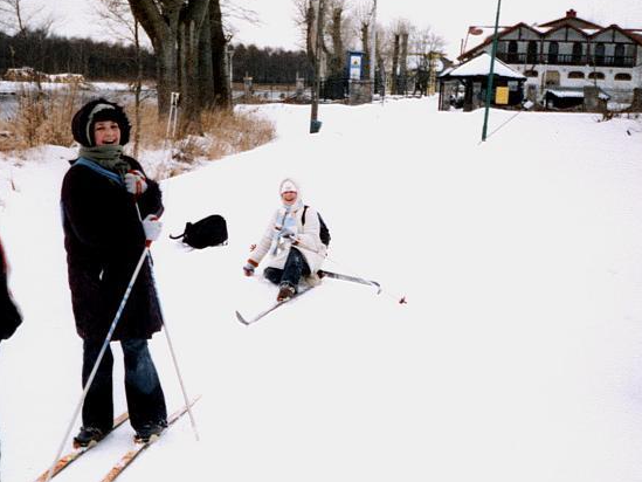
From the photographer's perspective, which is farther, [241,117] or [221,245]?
[241,117]

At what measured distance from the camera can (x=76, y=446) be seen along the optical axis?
3.42 m

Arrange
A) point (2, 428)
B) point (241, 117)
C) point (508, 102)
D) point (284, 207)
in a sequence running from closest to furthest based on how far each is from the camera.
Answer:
point (2, 428) < point (284, 207) < point (241, 117) < point (508, 102)

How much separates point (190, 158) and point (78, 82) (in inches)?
125

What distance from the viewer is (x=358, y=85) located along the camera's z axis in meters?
39.8

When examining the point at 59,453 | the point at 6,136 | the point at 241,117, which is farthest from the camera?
the point at 241,117

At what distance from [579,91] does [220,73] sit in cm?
4671

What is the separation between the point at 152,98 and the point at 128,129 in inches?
651

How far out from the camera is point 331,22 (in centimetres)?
5950

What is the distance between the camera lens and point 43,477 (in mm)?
3128

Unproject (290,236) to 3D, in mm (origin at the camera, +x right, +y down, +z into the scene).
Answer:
(-350, -45, 6760)

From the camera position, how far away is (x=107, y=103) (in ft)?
10.8

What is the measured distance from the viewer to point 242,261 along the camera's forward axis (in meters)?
7.67

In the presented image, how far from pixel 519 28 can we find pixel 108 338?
6889cm

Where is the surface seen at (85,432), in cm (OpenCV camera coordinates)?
(-141, 115, 348)

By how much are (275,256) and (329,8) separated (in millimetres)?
57027

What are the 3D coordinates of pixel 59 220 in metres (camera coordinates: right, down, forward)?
(-3.74, -0.30, 8.30)

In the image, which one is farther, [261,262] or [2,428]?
[261,262]

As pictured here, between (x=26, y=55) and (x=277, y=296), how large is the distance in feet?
37.5

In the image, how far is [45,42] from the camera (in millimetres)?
15612

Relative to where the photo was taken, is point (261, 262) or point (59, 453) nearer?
point (59, 453)

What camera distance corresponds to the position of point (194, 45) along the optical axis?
17.8 m

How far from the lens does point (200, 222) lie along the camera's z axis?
7.97 meters
